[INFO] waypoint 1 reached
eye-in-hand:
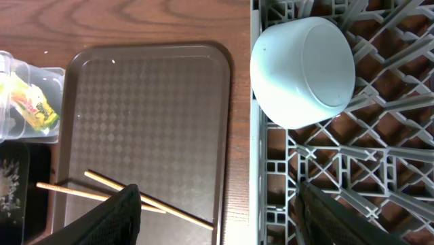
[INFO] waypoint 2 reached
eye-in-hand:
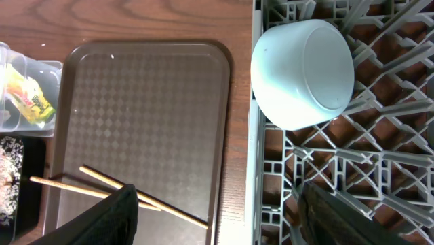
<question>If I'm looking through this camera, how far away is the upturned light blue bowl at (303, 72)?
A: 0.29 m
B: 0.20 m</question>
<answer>B</answer>
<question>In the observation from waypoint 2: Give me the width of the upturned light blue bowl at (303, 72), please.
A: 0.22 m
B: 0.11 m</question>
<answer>B</answer>
